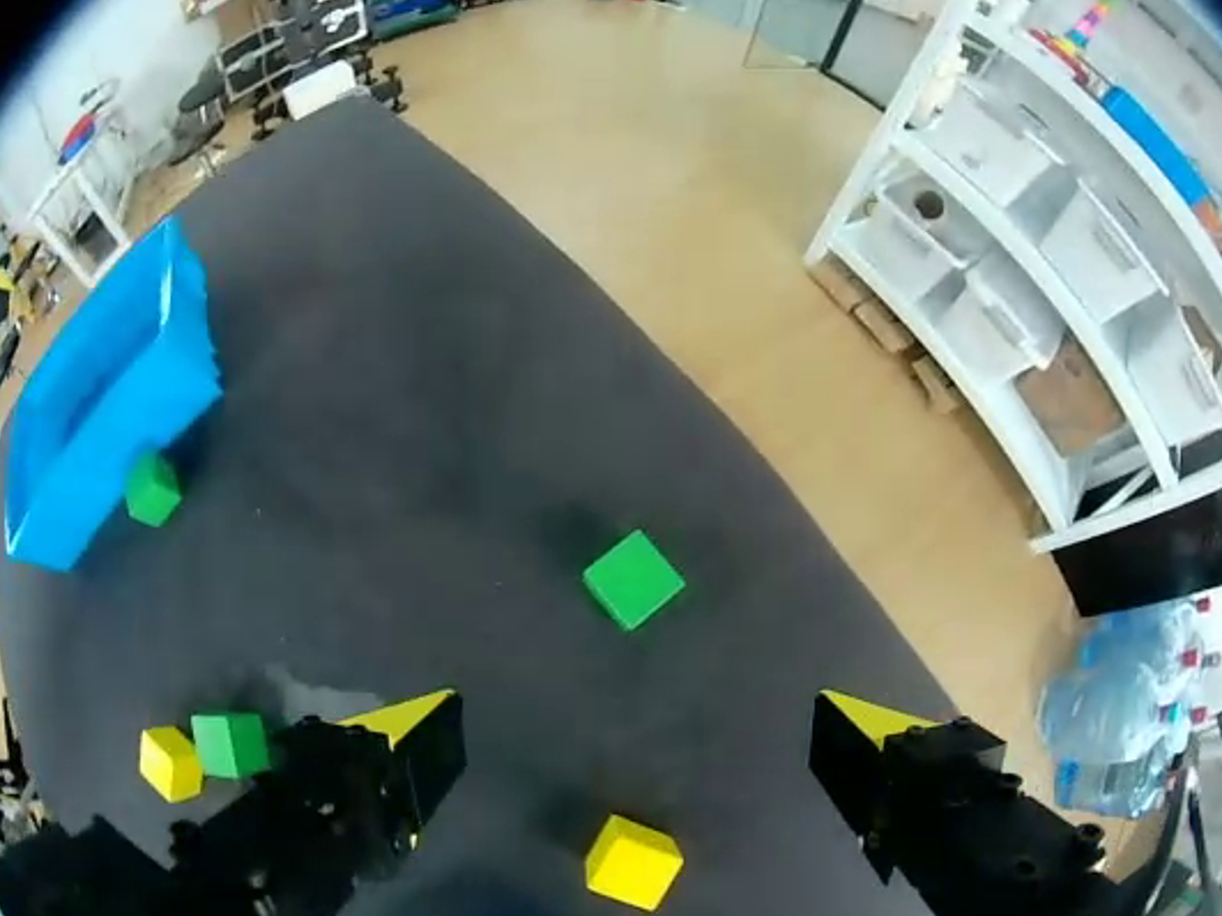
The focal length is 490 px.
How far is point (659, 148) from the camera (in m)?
1.311
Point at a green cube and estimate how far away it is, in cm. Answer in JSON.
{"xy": [631, 581], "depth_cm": 19.3}
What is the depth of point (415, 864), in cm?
17.1
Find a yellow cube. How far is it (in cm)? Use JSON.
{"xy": [631, 866], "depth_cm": 16.2}
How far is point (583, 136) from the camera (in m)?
1.287
